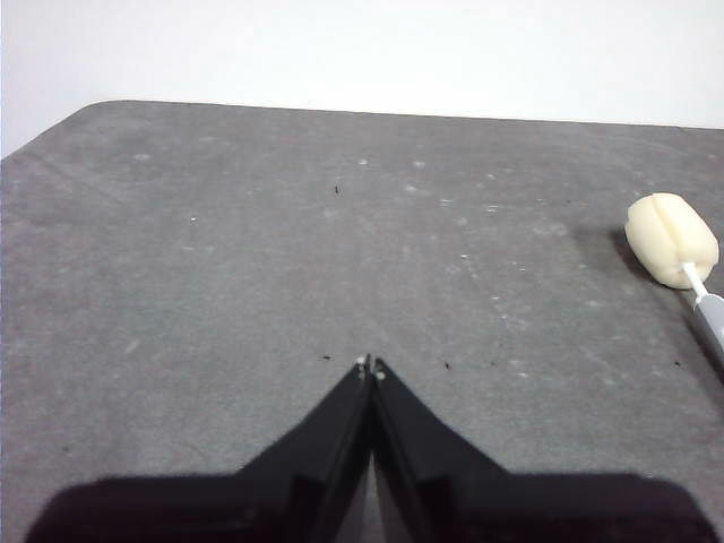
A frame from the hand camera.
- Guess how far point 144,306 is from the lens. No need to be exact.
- approx. 334 millimeters
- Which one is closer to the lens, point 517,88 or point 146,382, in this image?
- point 146,382
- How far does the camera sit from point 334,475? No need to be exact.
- approx. 81 millimeters
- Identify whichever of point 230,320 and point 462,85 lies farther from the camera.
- point 462,85
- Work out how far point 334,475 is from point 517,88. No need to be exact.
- approx. 730 millimeters
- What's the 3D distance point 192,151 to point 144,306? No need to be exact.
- approx. 282 millimeters
